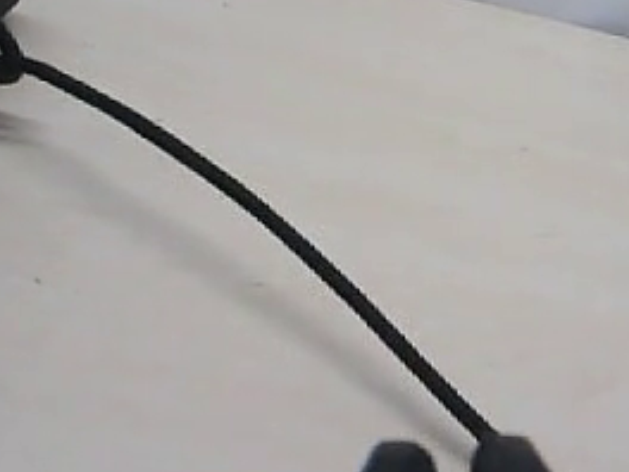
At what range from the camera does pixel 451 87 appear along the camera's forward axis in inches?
23.80

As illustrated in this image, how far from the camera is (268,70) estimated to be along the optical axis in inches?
22.93

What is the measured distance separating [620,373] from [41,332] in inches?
8.27

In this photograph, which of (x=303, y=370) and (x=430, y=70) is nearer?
(x=303, y=370)

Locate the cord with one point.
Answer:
(258, 208)

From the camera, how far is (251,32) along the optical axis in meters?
0.613

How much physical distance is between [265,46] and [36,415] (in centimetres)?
28.4

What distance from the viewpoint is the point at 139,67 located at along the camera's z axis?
1.843ft

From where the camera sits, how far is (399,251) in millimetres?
477

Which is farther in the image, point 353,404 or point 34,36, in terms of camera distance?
point 34,36

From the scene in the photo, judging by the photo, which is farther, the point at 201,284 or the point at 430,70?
the point at 430,70

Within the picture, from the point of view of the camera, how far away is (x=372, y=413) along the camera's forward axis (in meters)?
0.397

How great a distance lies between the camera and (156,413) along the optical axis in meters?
0.381

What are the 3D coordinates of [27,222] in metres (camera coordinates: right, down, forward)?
(-0.106, -0.005, 0.449)

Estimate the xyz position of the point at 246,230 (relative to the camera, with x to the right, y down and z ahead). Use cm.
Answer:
(-2.7, -0.2, 47.1)

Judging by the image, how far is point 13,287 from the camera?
41.9 centimetres

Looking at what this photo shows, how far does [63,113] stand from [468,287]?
19.1 centimetres

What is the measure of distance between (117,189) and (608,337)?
0.204 meters
